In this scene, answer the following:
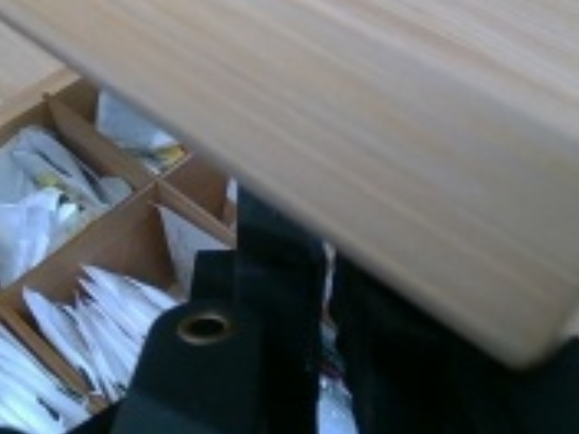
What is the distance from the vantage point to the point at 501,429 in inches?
2.47

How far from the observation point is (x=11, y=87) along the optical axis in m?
0.400

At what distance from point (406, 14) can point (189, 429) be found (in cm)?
41.6

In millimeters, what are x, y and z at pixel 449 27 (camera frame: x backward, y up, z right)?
(-434, 116, 97)

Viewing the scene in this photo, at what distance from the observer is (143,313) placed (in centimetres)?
23.6

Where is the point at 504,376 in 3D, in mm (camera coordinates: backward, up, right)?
(-67, -14, 19)

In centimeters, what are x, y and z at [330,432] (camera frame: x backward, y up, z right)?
(-19.9, -5.8, 1.1)

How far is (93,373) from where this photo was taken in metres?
0.215

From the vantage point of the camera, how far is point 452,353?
0.071 metres

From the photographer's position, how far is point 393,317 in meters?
0.074

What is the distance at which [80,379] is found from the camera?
0.210 meters

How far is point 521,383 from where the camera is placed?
0.217ft

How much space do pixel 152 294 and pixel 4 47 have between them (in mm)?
257

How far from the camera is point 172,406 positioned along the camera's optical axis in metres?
0.062
